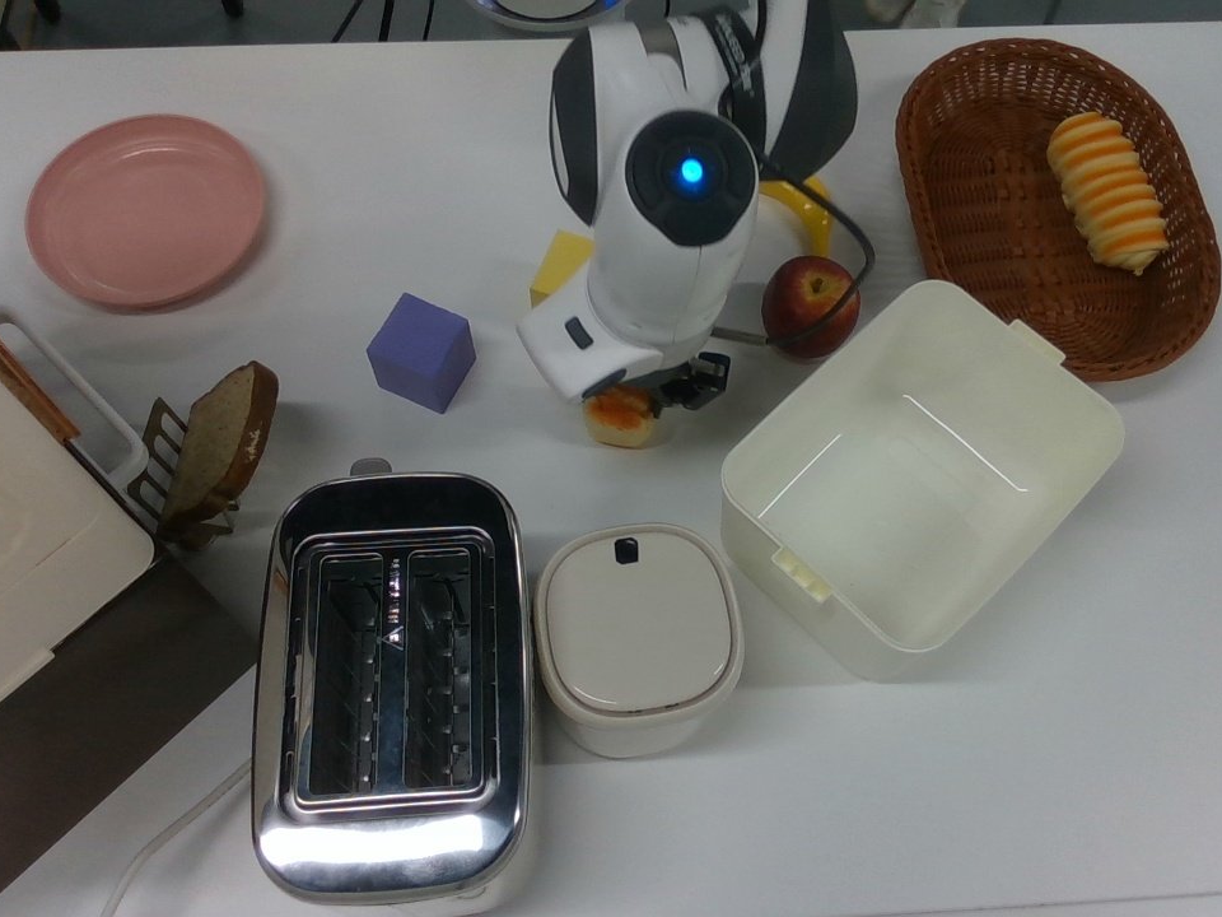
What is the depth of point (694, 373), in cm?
82.0
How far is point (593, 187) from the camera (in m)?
0.63
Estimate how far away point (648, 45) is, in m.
0.63
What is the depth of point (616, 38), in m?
0.63
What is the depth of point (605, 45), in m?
0.63
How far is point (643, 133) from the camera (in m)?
0.58
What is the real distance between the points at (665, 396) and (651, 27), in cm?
29.0
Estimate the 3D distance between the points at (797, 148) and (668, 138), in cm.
11.4
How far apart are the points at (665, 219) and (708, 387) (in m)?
0.26
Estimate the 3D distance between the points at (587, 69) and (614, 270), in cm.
11.2
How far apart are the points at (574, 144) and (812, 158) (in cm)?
14.3
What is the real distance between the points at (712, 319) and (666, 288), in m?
0.08
